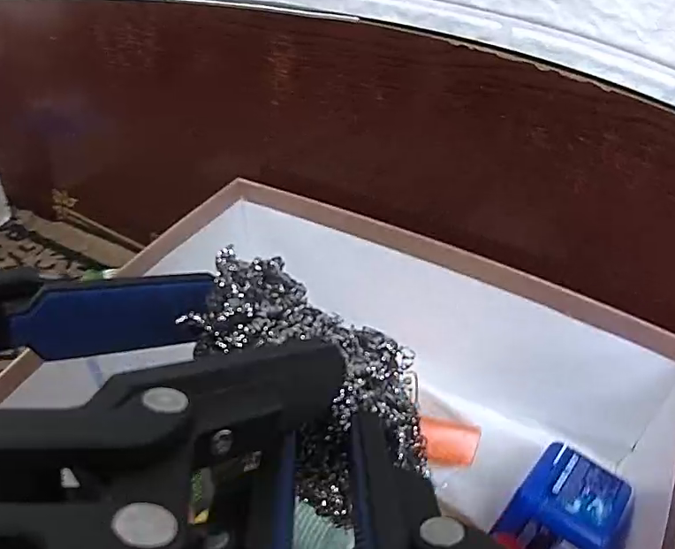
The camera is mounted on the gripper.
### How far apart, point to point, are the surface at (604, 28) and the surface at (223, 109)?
approx. 9.0in

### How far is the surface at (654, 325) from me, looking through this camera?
approx. 9.6in

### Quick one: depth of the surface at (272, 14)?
approx. 10.7in

